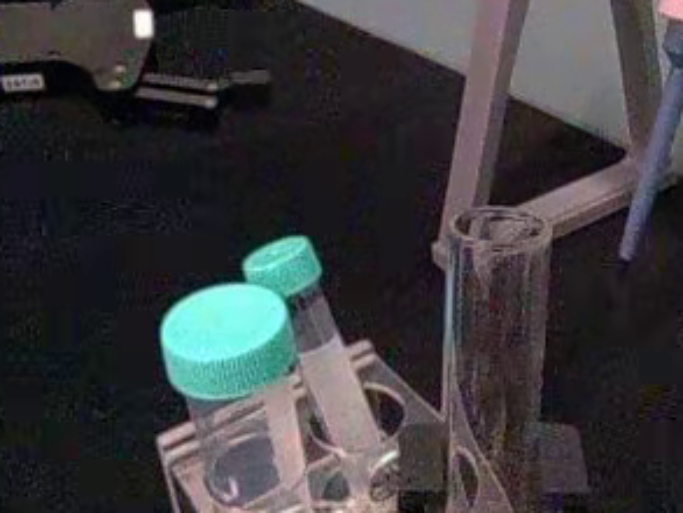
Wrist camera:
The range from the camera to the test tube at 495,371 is 140 mm.
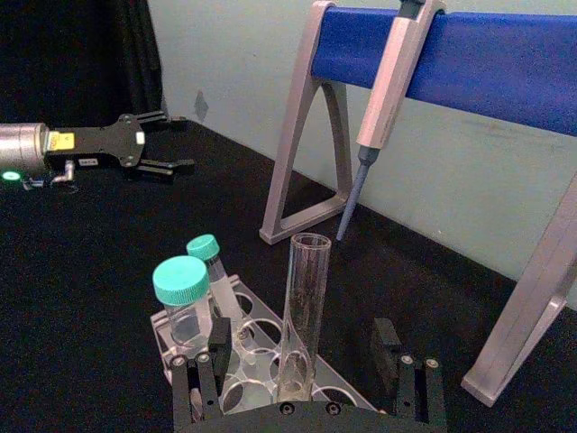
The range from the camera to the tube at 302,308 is 139 mm.
